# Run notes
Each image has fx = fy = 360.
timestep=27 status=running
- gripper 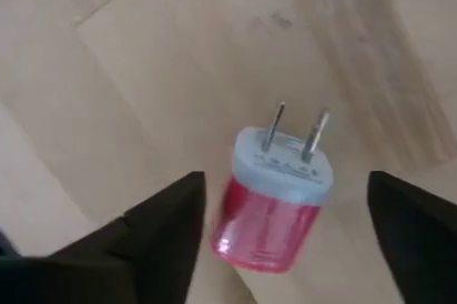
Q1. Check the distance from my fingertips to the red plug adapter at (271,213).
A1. 1.6cm

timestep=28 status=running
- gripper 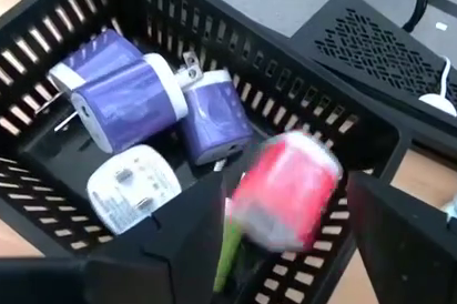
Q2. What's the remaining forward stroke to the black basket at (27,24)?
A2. 5.0cm

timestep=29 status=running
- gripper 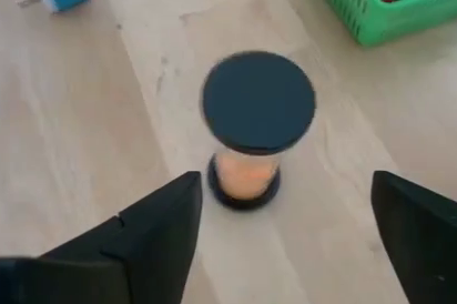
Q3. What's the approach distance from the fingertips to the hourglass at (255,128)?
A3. 3.4cm

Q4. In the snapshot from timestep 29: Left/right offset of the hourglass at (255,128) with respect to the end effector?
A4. left 0.9cm

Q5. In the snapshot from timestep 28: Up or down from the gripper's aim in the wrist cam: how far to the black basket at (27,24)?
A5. up 4.3cm

